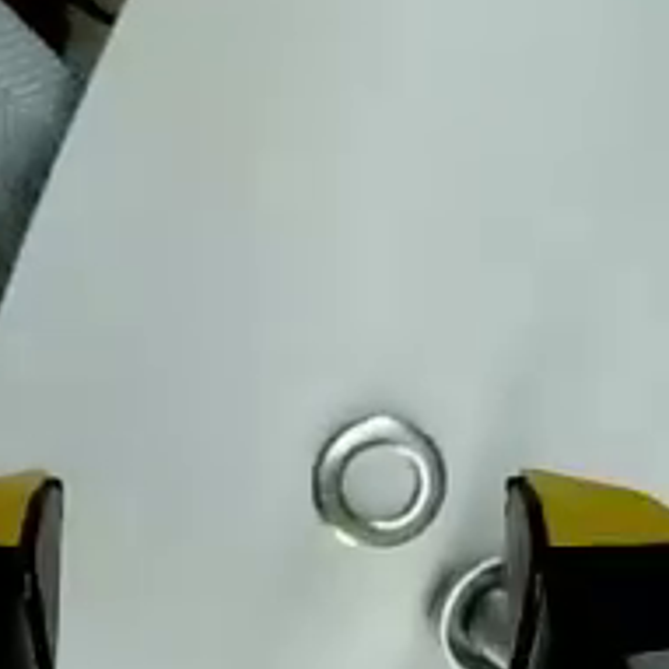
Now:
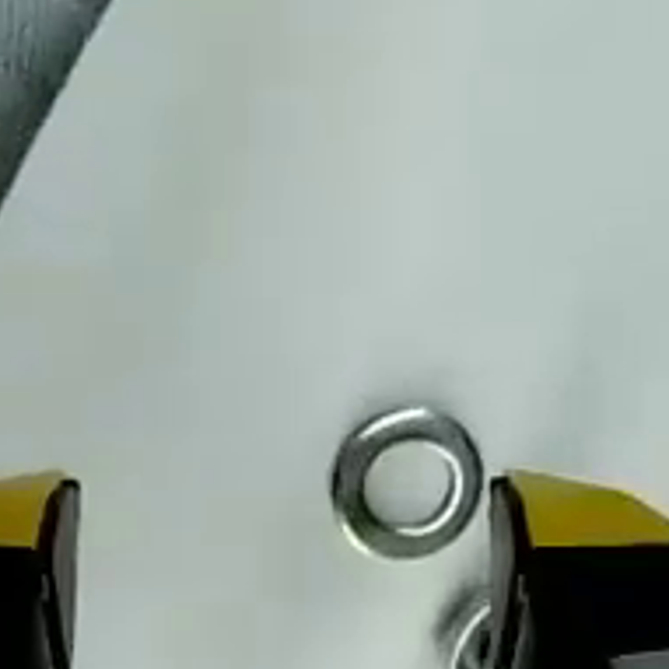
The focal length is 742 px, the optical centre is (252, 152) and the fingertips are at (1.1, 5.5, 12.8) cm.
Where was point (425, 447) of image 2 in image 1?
[392, 450]
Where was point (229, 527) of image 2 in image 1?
[227, 536]
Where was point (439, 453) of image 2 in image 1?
[405, 454]
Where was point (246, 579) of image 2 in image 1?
[248, 581]
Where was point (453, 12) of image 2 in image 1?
[376, 79]
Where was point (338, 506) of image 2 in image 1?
[320, 508]
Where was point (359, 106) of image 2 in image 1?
[301, 171]
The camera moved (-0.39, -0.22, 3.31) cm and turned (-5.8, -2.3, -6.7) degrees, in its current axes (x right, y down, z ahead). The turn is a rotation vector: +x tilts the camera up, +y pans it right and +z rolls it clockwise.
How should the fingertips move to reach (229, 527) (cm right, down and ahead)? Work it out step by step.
Match in image 1: (227, 536)
Lens distortion: too large to triangulate
Estimated depth ≈ 15.4 cm
Right of the camera ≈ -0.5 cm
Down from the camera ≈ 8.6 cm
From the fingertips = (right, down, depth) - fingertips = (-0.5, 8.6, 15.4) - (1.1, 5.5, 12.8) = (-1.6, 3.1, 2.6) cm
Would closing now pinch that exact spot? no
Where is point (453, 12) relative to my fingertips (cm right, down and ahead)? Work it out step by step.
Match in image 1: (376, 79)
Lens distortion: too large to triangulate
Estimated depth ≈ 18.9 cm
Right of the camera ≈ 5.3 cm
Down from the camera ≈ -3.7 cm
From the fingertips = (right, down, depth) - fingertips = (5.3, -3.7, 18.9) - (1.1, 5.5, 12.8) = (4.2, -9.2, 6.1) cm
Would closing now pinch that exact spot? no
